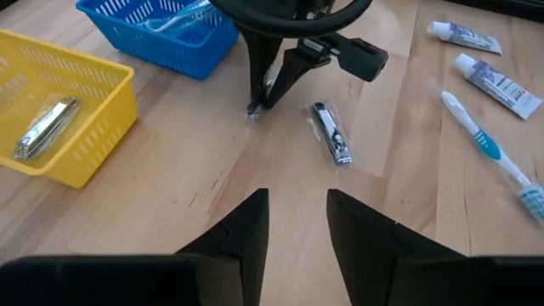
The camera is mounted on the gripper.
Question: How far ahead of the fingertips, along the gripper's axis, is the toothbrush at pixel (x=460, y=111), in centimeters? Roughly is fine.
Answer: 20 cm

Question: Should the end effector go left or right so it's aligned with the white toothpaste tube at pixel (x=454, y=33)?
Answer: right

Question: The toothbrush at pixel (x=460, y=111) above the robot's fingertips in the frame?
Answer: yes

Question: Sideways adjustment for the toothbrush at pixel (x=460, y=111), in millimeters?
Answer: right 195 mm

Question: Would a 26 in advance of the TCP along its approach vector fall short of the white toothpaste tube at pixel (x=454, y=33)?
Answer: no

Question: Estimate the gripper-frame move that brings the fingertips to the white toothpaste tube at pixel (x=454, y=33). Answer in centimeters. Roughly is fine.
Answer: right 23 cm, up 8 cm, forward 30 cm

